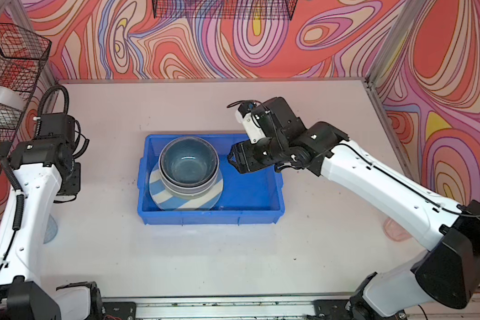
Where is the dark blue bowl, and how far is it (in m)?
(189, 167), 0.889 m
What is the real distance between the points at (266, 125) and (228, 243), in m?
0.40
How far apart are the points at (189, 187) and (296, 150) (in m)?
0.33
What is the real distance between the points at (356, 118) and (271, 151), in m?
0.64
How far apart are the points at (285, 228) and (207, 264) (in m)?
0.23
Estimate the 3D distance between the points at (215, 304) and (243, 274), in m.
0.10
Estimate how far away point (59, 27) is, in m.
1.10
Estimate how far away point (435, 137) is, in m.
0.95
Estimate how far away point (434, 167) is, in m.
0.96
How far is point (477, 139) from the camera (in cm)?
80.6
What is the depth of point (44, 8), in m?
1.04
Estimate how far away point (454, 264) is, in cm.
41.6
